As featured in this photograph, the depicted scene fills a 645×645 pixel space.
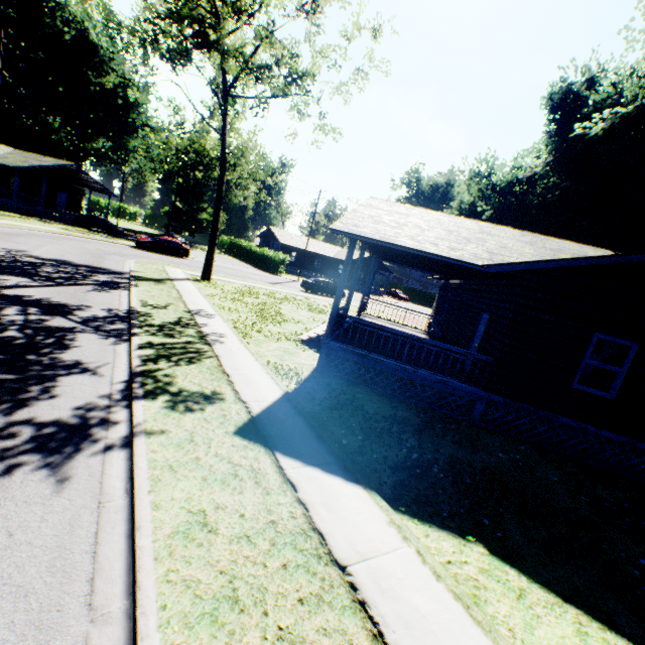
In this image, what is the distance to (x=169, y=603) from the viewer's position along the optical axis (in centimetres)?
302

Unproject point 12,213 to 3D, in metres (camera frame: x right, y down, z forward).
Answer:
(-31.26, -11.03, 32.53)

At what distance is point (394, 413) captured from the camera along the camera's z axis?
8898mm

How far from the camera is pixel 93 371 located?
6926 millimetres

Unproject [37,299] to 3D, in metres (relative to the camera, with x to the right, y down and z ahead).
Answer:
(-9.04, -0.72, 10.24)

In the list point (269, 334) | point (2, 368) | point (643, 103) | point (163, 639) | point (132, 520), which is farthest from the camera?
point (643, 103)

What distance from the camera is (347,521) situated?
4.56m

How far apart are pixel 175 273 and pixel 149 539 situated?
20806 millimetres

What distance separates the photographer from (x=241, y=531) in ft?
13.0

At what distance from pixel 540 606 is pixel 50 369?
9091mm

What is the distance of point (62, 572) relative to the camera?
3.13 m

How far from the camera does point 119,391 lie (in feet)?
21.1

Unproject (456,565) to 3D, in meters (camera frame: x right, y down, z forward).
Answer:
(1.83, 3.34, 4.43)

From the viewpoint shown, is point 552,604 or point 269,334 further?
point 269,334

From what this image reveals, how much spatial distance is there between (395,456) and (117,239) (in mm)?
36928

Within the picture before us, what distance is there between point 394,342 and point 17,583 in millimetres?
12360

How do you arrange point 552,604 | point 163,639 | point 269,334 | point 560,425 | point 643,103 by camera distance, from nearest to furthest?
point 163,639 < point 552,604 < point 560,425 < point 269,334 < point 643,103

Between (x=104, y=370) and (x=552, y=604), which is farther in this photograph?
(x=104, y=370)

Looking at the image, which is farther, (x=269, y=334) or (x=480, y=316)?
(x=269, y=334)

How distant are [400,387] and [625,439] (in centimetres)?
606

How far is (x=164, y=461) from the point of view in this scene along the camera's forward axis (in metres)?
4.76

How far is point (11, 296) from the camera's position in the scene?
9883 mm

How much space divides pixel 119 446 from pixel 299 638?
366cm
